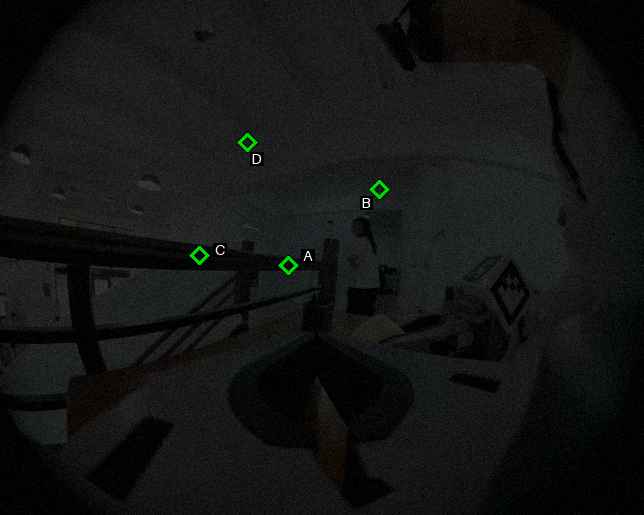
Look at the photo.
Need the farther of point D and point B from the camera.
Point B.
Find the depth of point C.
Roughly 0.43 meters.
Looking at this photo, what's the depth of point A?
Roughly 0.93 meters.
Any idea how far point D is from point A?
Roughly 3.20 meters.
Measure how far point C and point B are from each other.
Roughly 4.05 meters.
